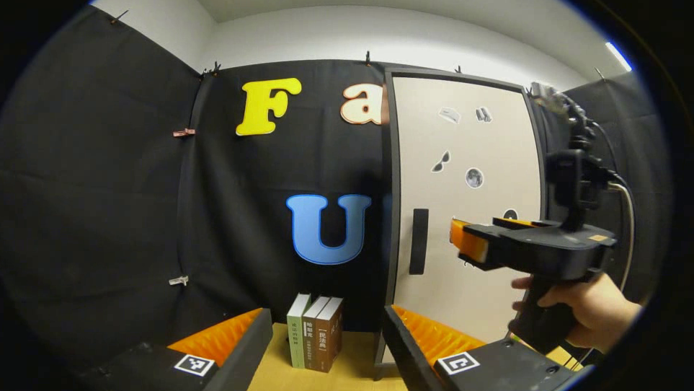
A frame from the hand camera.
[request] distance camera the books seen at (321, 329)
Use mm.
[reply] 520 mm.
[request] distance camera the spot at (303, 130)
Use mm.
[reply] 911 mm.
[request] distance camera the spot at (132, 231)
Use mm.
[reply] 476 mm.
[request] distance camera the spot at (354, 91)
Use mm.
[reply] 943 mm.
[request] distance camera the spot at (134, 205)
Use mm.
[reply] 497 mm.
[request] distance camera the spot at (236, 360)
Use mm.
[reply] 71 mm.
[request] Check whether the distance from the camera to the spot at (235, 354) is below 40 mm.
[reply] No.
